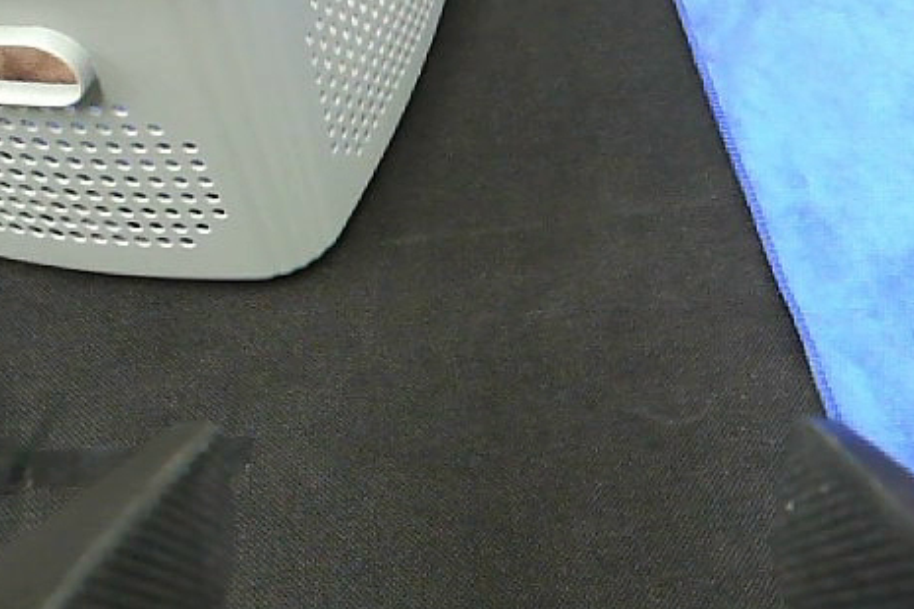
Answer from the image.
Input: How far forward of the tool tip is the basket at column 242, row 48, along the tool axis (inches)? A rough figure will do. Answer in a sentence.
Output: Projected onto the approach axis, the distance from the fingertips to the basket at column 242, row 48 comes to 10 inches.
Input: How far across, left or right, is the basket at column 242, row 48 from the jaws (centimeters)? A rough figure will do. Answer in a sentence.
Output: The off-center distance of the basket at column 242, row 48 from the gripper centerline is 9 centimeters left.
